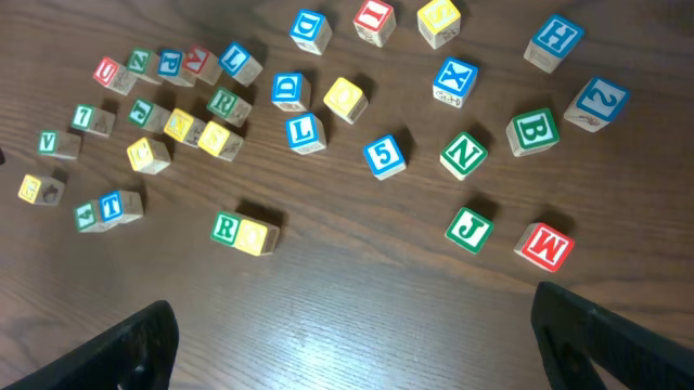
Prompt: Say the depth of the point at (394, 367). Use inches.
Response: It's about 13.0 inches away.

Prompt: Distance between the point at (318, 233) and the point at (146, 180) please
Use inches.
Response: approx 9.1 inches

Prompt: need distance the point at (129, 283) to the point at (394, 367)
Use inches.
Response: Roughly 12.7 inches in a straight line.

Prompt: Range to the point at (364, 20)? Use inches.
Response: Roughly 13.5 inches.

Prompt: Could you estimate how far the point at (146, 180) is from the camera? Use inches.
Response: It's about 16.9 inches away.

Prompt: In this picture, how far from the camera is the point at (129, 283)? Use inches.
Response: The depth is 16.5 inches.

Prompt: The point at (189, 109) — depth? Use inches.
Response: I'd estimate 16.6 inches.

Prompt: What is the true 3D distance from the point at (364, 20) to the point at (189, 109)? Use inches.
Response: roughly 9.1 inches

